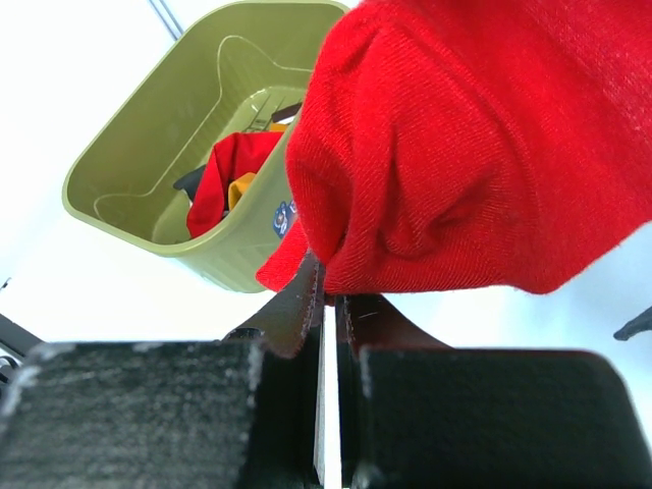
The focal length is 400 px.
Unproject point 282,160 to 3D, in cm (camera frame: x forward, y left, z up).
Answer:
(36.4, 4.8, 7.2)

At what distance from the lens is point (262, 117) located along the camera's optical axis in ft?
1.853

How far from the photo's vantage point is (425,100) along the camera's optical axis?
0.309 feet

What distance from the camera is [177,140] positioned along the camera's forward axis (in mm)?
525

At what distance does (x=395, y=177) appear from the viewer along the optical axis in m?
0.096

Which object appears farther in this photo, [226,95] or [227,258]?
[226,95]

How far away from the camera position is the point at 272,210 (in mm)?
383

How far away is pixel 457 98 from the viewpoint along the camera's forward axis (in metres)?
0.093

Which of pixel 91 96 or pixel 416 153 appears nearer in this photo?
pixel 416 153

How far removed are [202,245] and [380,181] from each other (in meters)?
0.271

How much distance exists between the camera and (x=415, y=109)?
0.310 ft

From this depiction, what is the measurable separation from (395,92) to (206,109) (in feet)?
1.689

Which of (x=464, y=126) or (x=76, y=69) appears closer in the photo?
(x=464, y=126)

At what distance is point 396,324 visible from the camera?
85mm

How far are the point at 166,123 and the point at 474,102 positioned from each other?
50.0cm

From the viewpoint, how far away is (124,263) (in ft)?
1.747

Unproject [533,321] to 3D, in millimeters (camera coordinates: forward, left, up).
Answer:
(333, -169, -71)

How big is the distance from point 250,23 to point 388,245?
1.665 feet

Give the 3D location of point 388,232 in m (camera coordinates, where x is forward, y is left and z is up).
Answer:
(0.101, -0.014, 0.002)

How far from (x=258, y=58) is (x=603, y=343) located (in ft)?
1.704

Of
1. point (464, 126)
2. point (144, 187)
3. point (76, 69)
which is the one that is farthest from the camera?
point (76, 69)

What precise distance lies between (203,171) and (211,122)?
3.88 inches

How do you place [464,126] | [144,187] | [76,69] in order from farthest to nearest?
[76,69], [144,187], [464,126]
